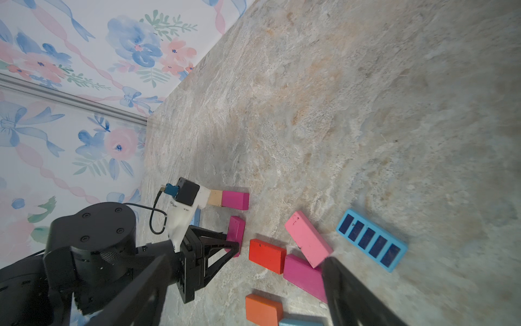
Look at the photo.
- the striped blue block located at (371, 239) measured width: 3.0 cm
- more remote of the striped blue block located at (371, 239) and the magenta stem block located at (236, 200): The magenta stem block
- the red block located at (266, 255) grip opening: 3.4 cm
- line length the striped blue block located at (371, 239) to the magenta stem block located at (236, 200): 21.1 cm
